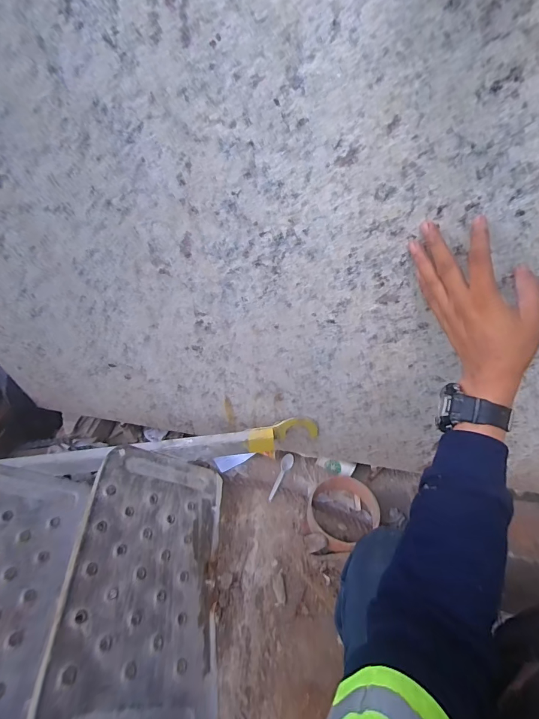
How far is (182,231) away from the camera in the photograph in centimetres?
44.3

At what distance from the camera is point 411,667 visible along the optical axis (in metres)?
0.253

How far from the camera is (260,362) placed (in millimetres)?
607

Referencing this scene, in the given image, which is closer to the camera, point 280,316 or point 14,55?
point 14,55

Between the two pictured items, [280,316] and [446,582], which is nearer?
[446,582]

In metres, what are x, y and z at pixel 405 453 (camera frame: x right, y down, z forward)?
(0.300, 0.206, 0.751)

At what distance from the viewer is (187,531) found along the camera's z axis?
0.648 m

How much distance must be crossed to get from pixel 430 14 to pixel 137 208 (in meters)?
0.344

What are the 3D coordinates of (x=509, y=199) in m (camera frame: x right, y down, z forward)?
(0.243, -0.162, 0.346)

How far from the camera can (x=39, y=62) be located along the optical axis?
333 mm

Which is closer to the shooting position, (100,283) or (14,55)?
(14,55)

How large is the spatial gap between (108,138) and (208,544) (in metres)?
0.671

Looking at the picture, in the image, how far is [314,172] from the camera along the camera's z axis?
0.362 metres

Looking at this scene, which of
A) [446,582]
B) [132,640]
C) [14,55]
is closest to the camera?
[446,582]

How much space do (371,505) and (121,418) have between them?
658 mm

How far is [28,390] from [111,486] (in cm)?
44.7

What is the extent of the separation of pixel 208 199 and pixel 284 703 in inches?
33.13

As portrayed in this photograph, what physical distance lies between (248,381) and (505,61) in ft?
1.747

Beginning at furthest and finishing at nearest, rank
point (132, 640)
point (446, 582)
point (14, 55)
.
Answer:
point (132, 640) → point (14, 55) → point (446, 582)

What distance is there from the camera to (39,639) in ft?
1.758

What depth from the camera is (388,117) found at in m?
0.315

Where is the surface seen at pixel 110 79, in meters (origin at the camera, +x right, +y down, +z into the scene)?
(-0.156, -0.273, 0.334)

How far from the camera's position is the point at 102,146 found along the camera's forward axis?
382 mm
